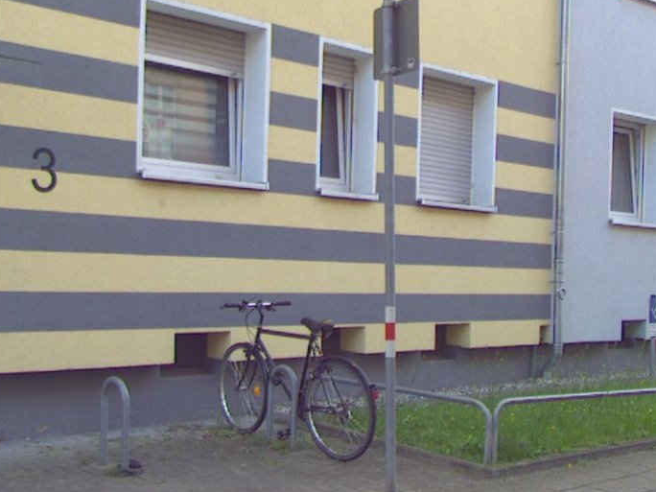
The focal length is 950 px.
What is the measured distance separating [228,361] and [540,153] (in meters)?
5.03

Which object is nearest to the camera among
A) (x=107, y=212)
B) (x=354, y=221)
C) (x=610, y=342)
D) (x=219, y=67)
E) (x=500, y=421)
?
(x=107, y=212)

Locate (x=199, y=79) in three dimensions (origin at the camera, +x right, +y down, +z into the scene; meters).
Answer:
(-1.12, -1.39, 8.25)

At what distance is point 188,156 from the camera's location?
806 cm

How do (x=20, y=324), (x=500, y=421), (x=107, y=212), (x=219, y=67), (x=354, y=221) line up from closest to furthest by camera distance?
1. (x=20, y=324)
2. (x=107, y=212)
3. (x=500, y=421)
4. (x=219, y=67)
5. (x=354, y=221)

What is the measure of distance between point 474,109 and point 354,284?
107 inches

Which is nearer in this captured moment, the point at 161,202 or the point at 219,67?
the point at 161,202

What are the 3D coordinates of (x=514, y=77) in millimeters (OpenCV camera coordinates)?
(2027, -1767, 10544)

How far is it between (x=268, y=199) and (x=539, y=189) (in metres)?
4.00

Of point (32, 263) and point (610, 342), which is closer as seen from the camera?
point (32, 263)

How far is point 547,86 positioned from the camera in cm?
1094

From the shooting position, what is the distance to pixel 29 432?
677cm

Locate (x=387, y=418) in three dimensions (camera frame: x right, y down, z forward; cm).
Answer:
(48, 133, 760)

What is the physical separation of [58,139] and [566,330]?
22.0 ft

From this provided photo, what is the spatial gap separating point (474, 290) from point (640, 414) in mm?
2447

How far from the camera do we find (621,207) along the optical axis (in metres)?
12.6

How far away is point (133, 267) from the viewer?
7.24 metres

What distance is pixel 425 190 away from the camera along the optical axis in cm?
997

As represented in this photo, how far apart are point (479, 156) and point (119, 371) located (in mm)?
4922

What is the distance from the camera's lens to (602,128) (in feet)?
38.3

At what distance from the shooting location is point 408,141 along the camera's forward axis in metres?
9.35

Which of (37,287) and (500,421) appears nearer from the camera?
(37,287)

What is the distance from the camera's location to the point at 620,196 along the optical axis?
13.2 meters
